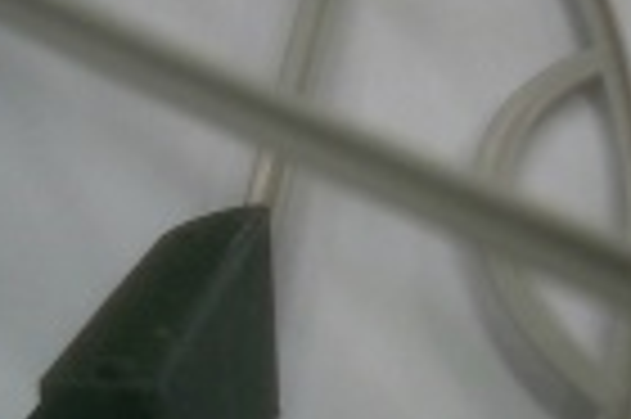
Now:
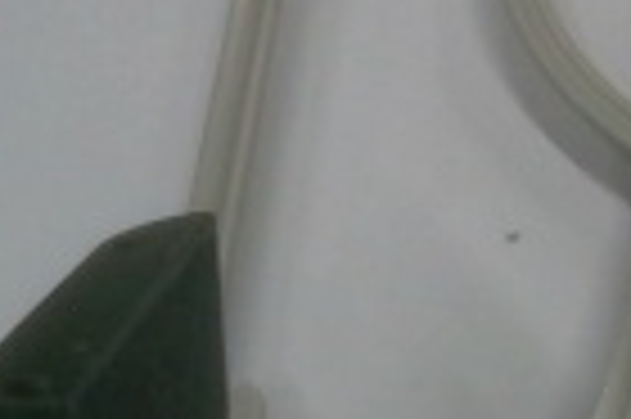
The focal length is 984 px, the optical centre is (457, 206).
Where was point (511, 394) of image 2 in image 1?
out of view
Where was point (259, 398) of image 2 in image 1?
out of view
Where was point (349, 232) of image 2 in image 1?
out of view
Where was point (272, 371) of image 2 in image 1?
out of view
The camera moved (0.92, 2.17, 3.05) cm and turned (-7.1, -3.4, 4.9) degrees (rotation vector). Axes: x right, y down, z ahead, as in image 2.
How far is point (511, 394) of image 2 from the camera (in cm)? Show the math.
Same point in image 1: out of view, so can't triangulate
Estimated depth ≈ 17.4 cm
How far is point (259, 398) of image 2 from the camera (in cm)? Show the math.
Same point in image 1: out of view, so can't triangulate
Estimated depth ≈ 17.2 cm
